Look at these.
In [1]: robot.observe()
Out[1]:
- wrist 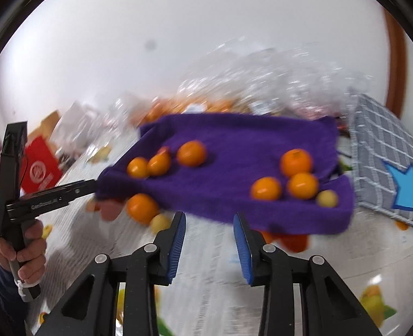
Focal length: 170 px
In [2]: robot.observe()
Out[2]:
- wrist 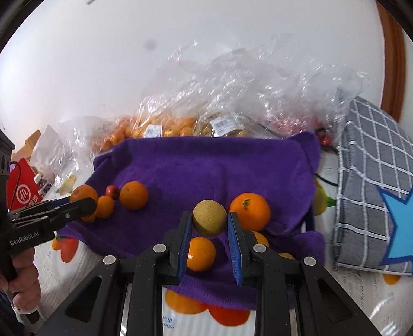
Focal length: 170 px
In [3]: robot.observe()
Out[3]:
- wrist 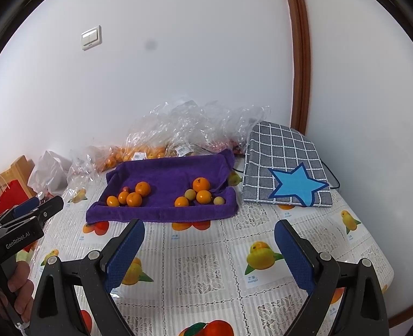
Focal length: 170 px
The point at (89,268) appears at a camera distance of 5.3 cm.
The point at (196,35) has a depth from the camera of 46.2 cm.
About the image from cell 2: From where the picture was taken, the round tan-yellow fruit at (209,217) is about 10.9 cm away.
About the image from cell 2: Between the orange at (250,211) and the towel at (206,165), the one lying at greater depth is the towel.
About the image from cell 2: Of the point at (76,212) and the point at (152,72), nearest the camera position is the point at (76,212).
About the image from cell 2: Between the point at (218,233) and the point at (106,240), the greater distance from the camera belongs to the point at (106,240).
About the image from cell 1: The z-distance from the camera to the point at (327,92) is 24.6 cm.
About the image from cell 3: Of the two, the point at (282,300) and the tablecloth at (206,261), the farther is the tablecloth at (206,261).
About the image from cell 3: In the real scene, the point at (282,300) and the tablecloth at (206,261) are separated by 15.4 cm, point to point.
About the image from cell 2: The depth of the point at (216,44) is 30.9 cm.
